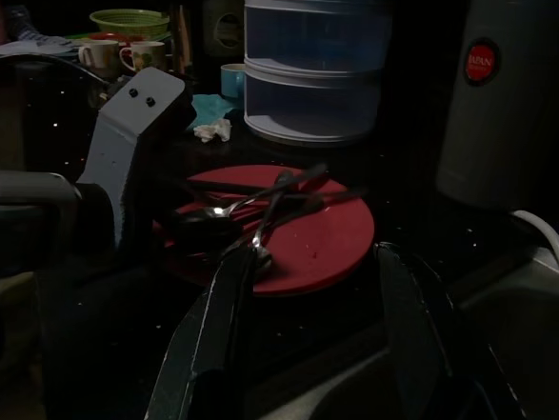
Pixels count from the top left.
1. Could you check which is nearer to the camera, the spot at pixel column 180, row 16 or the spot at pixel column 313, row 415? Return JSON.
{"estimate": "spot at pixel column 313, row 415"}
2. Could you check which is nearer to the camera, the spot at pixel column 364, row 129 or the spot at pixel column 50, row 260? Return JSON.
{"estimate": "spot at pixel column 50, row 260"}
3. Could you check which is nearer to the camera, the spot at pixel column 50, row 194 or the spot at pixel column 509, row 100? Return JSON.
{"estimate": "spot at pixel column 50, row 194"}
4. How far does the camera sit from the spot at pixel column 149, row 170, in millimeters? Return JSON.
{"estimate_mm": 261}
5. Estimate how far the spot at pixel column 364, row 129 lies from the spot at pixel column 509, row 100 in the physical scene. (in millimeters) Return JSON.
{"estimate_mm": 258}
